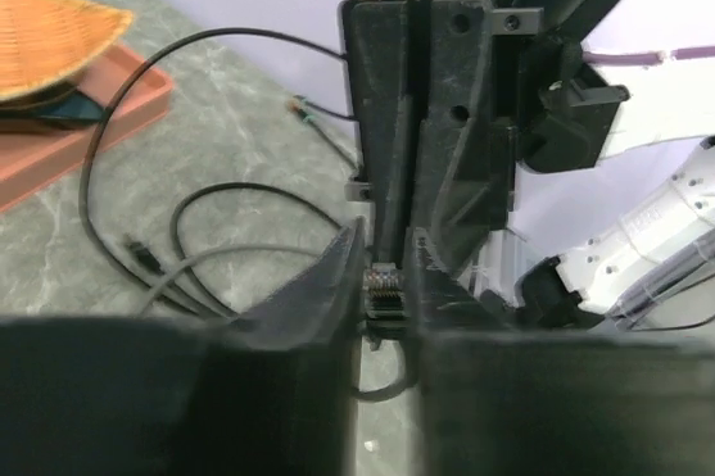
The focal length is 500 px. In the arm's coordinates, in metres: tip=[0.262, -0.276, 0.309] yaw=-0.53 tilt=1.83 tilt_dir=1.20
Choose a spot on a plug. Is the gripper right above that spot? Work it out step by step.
Plug: at (383, 290)
Spot straight below the gripper: below the picture
Gap right in the picture ≈ 0.006 m
Gap up in the picture ≈ -0.008 m, ignoring height (the point only appears above the landing spot because of the viewpoint)
Picture right, in the arm's axes = (cos(yaw), sin(yaw)) = (cos(-0.53), sin(-0.53)) = (0.863, -0.506)
Picture up, in the arm's axes = (-sin(yaw), cos(yaw)) = (0.506, 0.863)
Move = gap right × picture right + gap up × picture up = 0.006 × (0.863, -0.506) + (-0.008) × (0.506, 0.863) = (0.001, -0.010) m
Goal = tip + move = (0.262, -0.276) + (0.001, -0.010) = (0.263, -0.286) m
Length of the move = √(0.001² + (-0.010)²) = 0.010 m
Lined up (within 0.02 m)? 0.010 < 0.02, so yes
